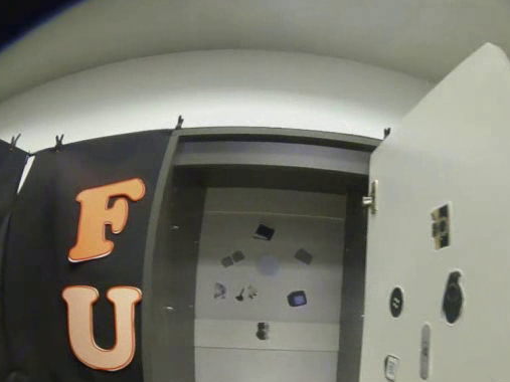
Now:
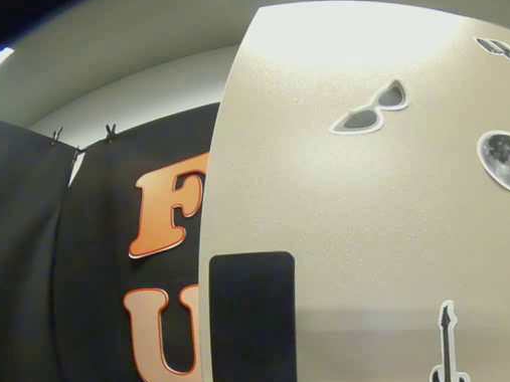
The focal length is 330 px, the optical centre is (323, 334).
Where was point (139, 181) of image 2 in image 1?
[79, 195]
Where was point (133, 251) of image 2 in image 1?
[72, 256]
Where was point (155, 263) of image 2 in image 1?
[89, 267]
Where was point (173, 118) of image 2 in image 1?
[114, 138]
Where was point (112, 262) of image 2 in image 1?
[53, 262]
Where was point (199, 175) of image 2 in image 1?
[128, 200]
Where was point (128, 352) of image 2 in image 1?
[64, 333]
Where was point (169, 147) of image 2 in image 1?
[106, 166]
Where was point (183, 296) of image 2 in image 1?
[110, 293]
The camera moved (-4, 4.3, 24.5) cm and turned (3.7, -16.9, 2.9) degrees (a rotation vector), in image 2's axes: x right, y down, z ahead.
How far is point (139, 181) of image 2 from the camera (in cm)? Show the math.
Same point in image 1: (79, 195)
Lens distortion: too large to triangulate
Estimated depth ≈ 68.1 cm
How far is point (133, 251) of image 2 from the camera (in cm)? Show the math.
Same point in image 1: (72, 256)
Lens distortion: too large to triangulate
Estimated depth ≈ 68.5 cm
